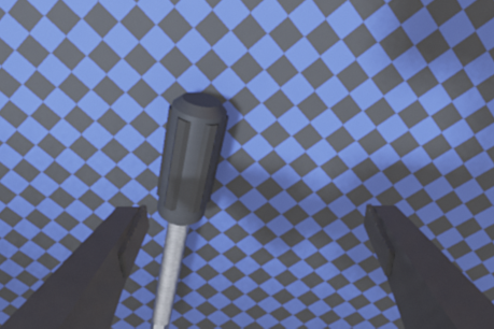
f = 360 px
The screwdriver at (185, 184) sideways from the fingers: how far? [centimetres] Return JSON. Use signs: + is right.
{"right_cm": -2.6}
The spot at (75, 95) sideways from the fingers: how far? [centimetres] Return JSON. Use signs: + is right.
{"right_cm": -7.0}
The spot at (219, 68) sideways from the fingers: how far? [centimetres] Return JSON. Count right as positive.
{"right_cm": -1.4}
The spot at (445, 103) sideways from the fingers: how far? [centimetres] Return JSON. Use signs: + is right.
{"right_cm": 7.3}
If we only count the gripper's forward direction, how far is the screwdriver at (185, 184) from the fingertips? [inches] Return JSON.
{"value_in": 1.0}
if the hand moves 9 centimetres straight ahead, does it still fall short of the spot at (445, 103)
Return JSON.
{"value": false}
